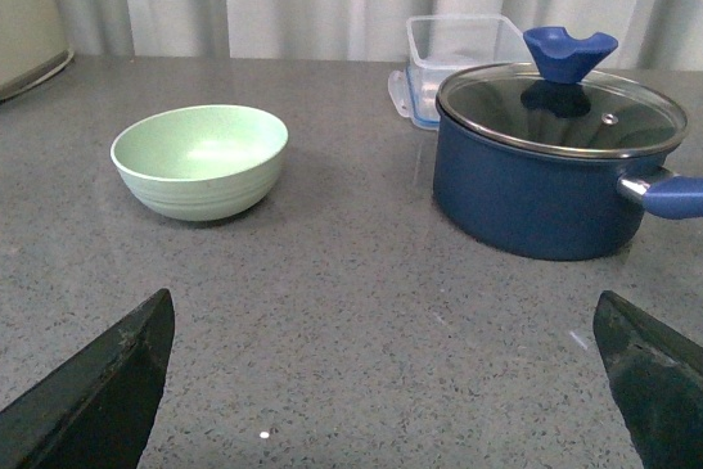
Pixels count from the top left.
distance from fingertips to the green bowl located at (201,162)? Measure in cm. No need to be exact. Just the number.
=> 37
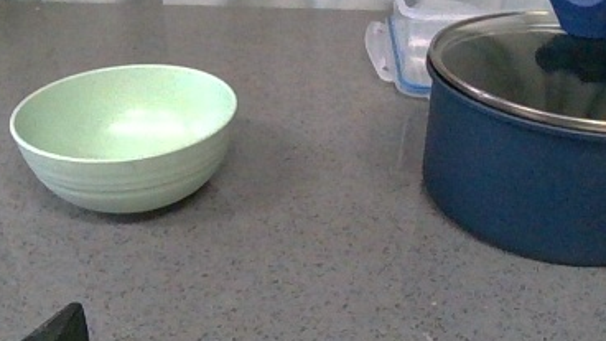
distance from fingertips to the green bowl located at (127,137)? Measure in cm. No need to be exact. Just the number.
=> 37
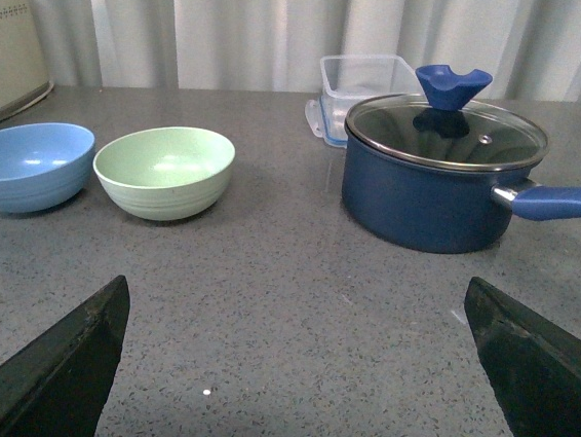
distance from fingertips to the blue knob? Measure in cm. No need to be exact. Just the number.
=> 30
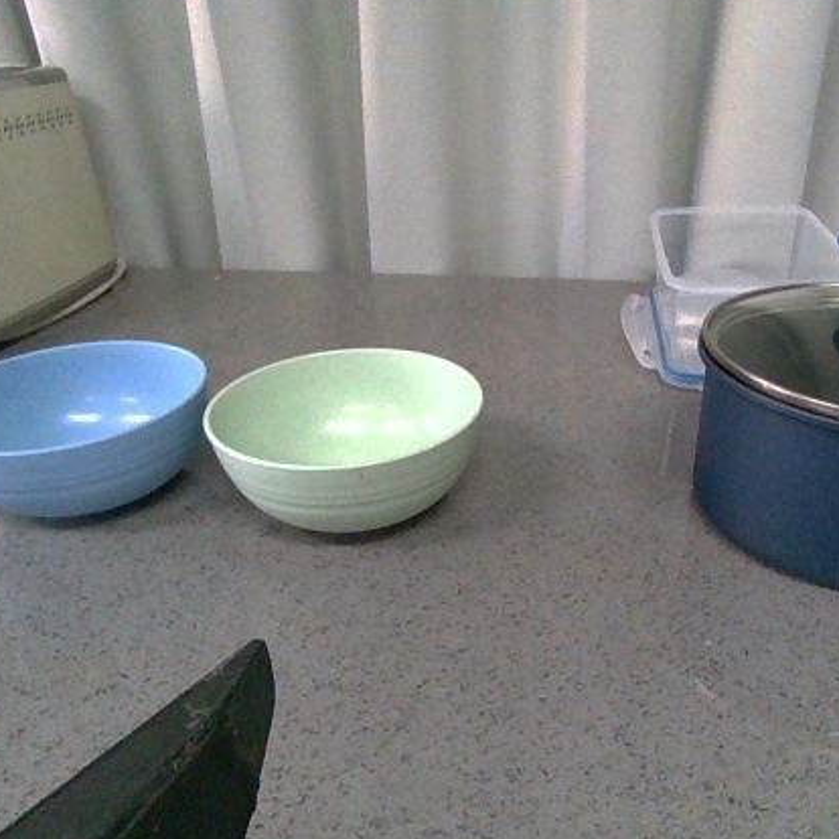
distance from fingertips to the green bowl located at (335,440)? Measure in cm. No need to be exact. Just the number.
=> 37
